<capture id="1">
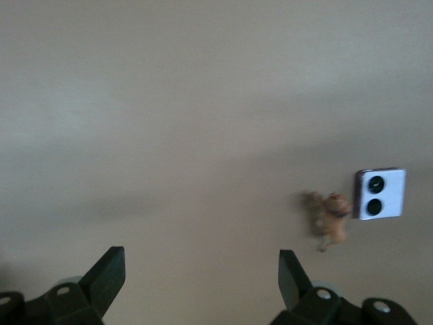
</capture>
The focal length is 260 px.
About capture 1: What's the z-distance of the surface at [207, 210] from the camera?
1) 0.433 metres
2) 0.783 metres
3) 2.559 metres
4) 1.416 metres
1)
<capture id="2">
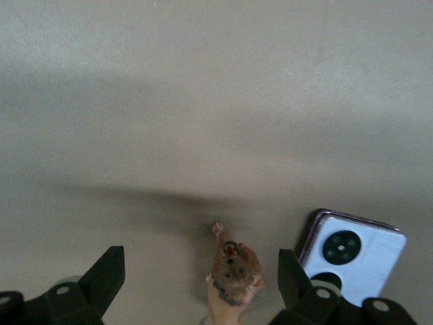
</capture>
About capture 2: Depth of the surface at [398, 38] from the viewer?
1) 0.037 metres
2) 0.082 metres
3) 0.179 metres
3)
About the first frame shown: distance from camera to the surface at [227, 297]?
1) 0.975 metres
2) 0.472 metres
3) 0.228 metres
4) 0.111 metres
2)
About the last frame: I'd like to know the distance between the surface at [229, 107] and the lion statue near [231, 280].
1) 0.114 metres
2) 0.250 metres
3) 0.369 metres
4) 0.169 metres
1)
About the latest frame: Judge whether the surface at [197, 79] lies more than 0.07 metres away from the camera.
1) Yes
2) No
1)
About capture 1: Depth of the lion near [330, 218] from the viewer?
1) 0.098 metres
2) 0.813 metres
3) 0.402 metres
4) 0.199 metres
3)
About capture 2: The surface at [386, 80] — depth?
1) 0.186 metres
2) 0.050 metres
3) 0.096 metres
1)
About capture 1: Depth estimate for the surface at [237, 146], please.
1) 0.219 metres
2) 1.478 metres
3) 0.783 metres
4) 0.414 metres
4)
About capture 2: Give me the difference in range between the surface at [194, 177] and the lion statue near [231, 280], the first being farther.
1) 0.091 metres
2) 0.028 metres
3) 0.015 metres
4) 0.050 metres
4)
